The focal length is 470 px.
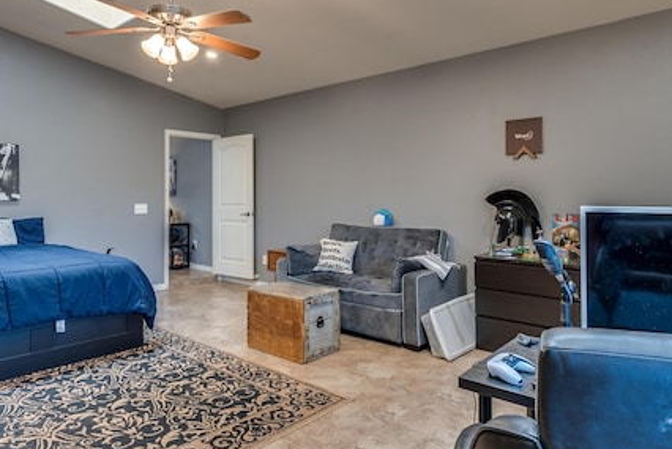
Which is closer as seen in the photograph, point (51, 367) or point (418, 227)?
point (51, 367)

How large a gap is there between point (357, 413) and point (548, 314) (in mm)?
1736

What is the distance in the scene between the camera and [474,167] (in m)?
4.47

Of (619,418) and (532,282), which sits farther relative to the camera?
(532,282)

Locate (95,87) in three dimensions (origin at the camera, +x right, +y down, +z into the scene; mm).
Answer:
(-2917, -1663, 5373)

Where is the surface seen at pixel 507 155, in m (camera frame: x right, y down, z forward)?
(1.51, -0.63, 4.27)

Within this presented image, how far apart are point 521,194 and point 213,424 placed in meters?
3.02

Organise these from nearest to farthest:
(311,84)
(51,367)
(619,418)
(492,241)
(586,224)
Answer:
(619,418) < (586,224) < (51,367) < (492,241) < (311,84)

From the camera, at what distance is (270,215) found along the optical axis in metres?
6.32

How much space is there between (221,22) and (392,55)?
2305 mm

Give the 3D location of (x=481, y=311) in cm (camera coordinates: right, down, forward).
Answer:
(118, 70, 403)

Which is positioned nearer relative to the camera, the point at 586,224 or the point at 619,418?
the point at 619,418

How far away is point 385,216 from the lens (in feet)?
16.6

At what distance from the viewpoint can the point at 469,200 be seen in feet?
14.8

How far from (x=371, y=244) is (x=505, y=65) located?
214 centimetres

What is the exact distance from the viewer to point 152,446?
2.42 metres

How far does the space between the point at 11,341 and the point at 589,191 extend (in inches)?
175

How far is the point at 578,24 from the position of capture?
12.0 ft

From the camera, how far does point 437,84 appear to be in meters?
4.65

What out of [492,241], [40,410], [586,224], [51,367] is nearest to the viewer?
[586,224]

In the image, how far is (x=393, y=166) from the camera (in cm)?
504

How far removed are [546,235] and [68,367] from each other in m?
3.91

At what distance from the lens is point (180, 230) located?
26.0 ft
